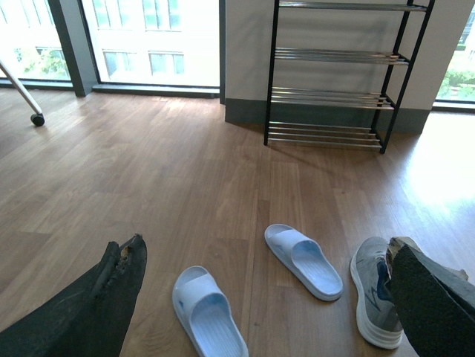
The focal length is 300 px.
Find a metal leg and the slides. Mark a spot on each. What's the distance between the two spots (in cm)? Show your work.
Metal leg: pixel (36, 118), depth ≈ 143.7 cm
Slides: pixel (209, 313), depth ≈ 57.8 cm
Difference across the image ≈ 108.7 cm
Depth difference = 143.7 − 57.8 = 85.9 cm
Straight-line distance = √(difference across the image² + depth difference²) = √(108.7² + 85.9²) = 138.5 cm
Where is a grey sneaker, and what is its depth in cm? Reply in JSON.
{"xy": [371, 294], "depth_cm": 59.6}
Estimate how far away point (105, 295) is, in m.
0.07
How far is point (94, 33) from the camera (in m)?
1.78
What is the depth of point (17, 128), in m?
1.43
